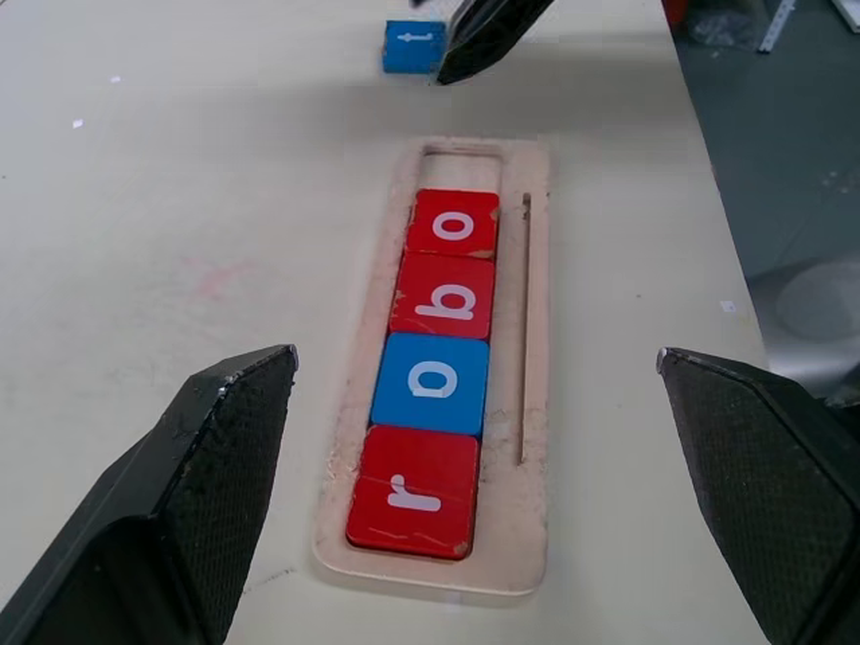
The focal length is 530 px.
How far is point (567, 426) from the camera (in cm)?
15.4
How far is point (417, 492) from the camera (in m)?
0.14
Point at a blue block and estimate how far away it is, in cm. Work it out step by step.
Location: (432, 386)
Endpoints: (378, 375), (485, 389)
Span in pixels = sqrt((485 - 378)^2 + (389 - 375)^2) = 108 px
Real span ≈ 3.1 cm
Distance = focal length * real span / span in pixels = 530 * 3.1 / 108 = 15.2 cm
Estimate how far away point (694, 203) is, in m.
0.20
